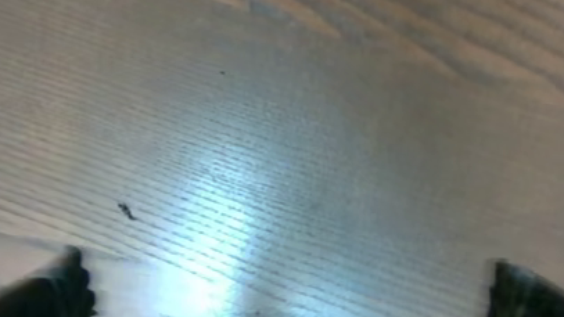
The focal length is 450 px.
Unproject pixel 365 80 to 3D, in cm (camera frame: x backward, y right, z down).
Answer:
(-27.5, 5.1, -4.8)

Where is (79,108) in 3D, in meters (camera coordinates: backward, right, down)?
(-0.289, -0.129, -0.032)

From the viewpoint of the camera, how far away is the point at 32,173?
0.992ft

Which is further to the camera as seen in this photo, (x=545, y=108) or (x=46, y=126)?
(x=46, y=126)

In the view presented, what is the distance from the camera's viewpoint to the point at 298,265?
30.8 centimetres

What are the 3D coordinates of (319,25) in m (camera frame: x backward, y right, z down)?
(-0.268, 0.023, -0.081)

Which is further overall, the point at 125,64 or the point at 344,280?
the point at 344,280

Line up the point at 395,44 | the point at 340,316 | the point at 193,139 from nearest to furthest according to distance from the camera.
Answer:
the point at 395,44 < the point at 193,139 < the point at 340,316

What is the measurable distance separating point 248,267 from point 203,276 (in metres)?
0.032

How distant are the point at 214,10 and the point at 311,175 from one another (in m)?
0.119

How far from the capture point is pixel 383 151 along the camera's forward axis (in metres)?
0.286

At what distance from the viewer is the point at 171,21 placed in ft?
0.893

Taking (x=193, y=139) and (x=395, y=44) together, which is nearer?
(x=395, y=44)

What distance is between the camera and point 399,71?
0.894 feet

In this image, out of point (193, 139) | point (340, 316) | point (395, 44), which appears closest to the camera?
point (395, 44)

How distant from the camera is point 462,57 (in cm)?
26.8

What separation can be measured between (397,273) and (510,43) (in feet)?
0.539

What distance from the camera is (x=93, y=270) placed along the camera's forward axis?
318 millimetres

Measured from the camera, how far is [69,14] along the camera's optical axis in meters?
0.274

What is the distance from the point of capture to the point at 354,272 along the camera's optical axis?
308 mm

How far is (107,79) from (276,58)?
10.8cm

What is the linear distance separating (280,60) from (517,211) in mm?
182
